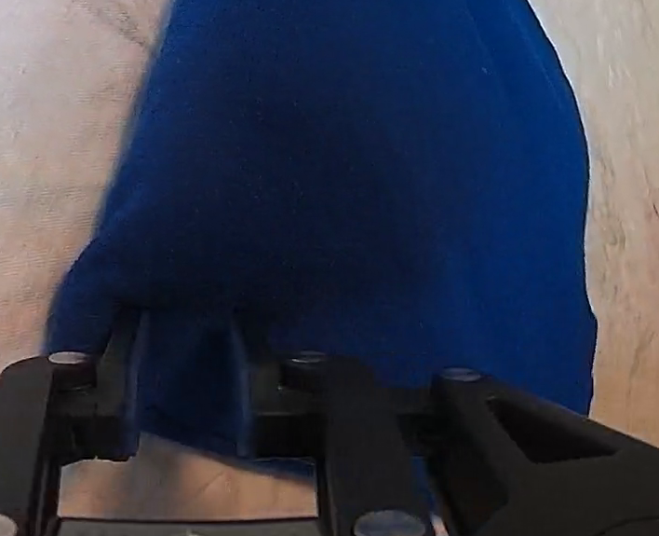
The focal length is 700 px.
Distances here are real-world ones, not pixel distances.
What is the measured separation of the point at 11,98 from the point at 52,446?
4.22 inches

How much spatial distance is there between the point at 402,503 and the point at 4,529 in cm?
4.0

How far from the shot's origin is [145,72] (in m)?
0.181

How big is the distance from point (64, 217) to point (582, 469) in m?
0.129

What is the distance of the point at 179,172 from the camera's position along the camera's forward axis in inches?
5.96

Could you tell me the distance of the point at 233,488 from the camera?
17.5 cm

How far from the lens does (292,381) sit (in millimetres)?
105

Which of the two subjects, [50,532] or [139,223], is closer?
[50,532]

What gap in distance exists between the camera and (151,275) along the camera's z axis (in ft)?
0.464

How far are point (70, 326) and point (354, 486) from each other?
0.083 m

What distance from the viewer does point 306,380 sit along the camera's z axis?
104mm

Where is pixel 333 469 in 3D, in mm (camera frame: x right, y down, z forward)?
(1, 23, 77)

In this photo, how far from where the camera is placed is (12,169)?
0.493 feet

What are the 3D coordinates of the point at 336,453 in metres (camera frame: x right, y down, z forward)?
(0.001, 0.022, 0.080)

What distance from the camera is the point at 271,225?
0.530 ft

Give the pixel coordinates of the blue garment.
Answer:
(343,96)
